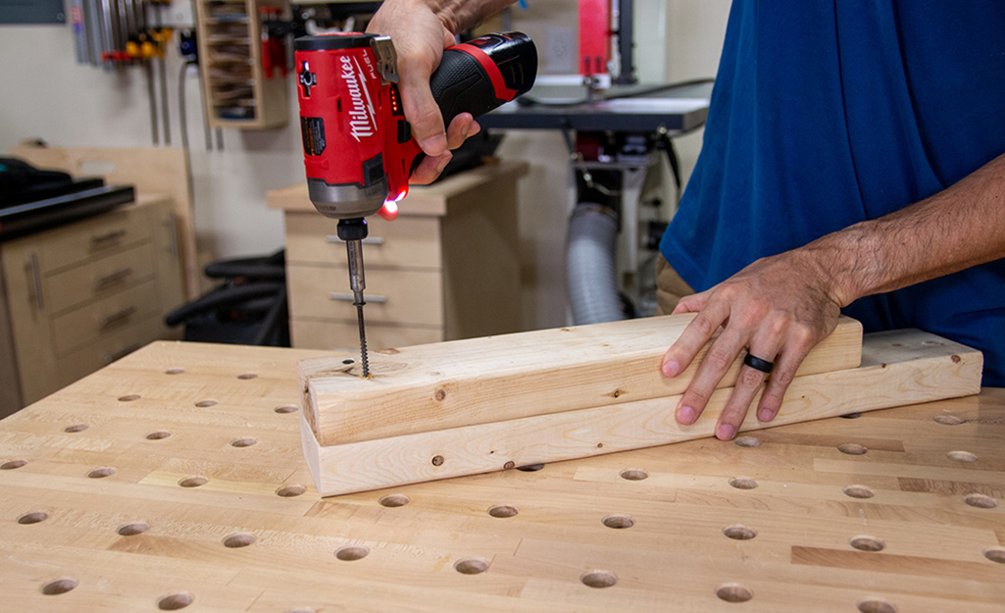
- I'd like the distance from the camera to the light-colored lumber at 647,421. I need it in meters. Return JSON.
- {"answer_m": 1.142}
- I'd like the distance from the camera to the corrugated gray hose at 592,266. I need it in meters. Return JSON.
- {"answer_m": 2.076}
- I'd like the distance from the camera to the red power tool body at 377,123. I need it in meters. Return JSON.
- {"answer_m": 1.078}
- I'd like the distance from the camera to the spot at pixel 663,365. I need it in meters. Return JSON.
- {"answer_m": 1.144}
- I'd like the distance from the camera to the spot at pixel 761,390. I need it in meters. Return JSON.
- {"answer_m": 1.175}
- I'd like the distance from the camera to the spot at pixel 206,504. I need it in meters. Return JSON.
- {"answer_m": 1.043}
